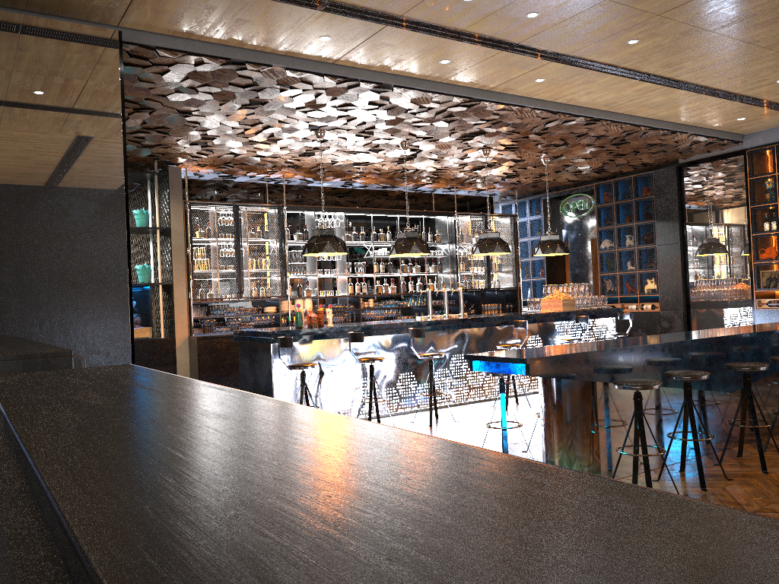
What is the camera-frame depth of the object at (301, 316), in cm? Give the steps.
Edge pixels: (299, 303), (297, 329)
Physical size across the view: about 31.8 cm
Size in pixels = sqrt((299 - 297)^2 + (329 - 303)^2) = 26 px
Focal length: about 670 px
Depth = focal length * physical size / size in pixels = 670 * 31.8 / 26 = 819.5 cm
